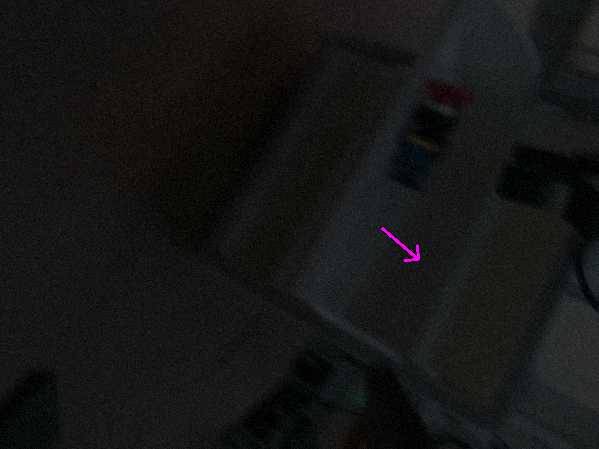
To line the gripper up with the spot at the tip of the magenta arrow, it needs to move 6.1 inches right.
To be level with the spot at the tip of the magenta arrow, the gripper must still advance 11.0 inches.
